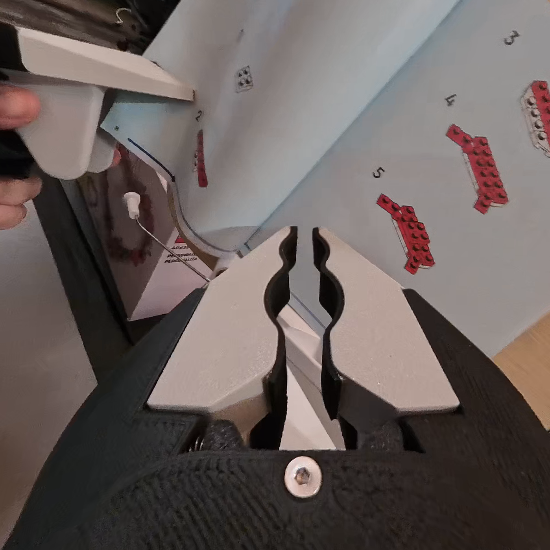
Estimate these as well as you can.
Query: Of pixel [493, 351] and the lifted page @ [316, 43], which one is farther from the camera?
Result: pixel [493, 351]
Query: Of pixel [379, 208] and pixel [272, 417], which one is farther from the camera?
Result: pixel [272, 417]
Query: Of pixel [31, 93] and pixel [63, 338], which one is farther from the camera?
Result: pixel [63, 338]
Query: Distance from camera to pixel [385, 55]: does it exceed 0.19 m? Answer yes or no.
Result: No
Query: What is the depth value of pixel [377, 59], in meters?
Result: 0.123
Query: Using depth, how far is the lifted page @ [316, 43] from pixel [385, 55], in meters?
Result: 0.029
